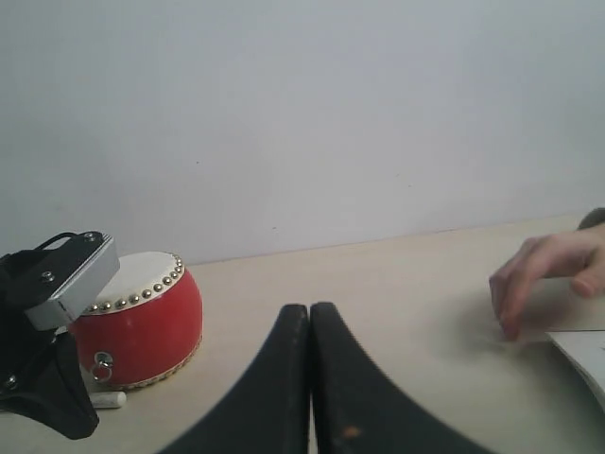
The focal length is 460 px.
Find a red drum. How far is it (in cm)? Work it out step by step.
Location: (139, 333)
Endpoints: (100, 382), (185, 268)
Span in pixels = √((185 − 100)² + (382 − 268)²) = 142 px
Physical span ≈ 13.8 cm
Depth = focal length × physical span / span in pixels = 460 × 13.8 / 142 = 44.7 cm
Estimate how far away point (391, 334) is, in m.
0.49
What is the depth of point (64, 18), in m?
0.58
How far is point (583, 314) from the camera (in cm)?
47.8
